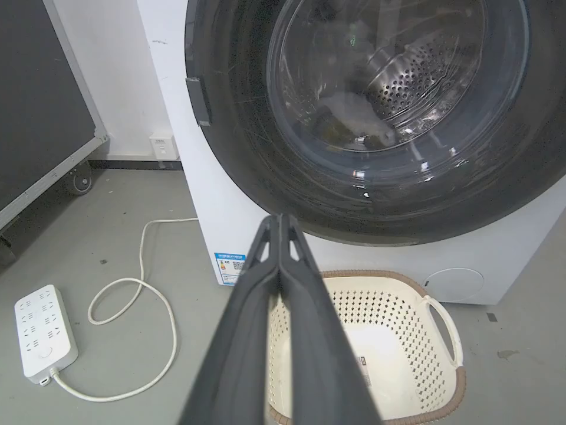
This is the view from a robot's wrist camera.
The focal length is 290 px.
Which one is less deep in the scene, the steel perforated drum near column 409, row 77 or the spot at column 20, row 400? the steel perforated drum near column 409, row 77
Which one is less deep in the scene, the spot at column 35, row 283 or the spot at column 337, row 183? the spot at column 337, row 183
Which one is less deep in the scene, the spot at column 470, row 303 or the spot at column 160, row 396? the spot at column 160, row 396
please estimate depth for the spot at column 155, row 391 53.7 centimeters
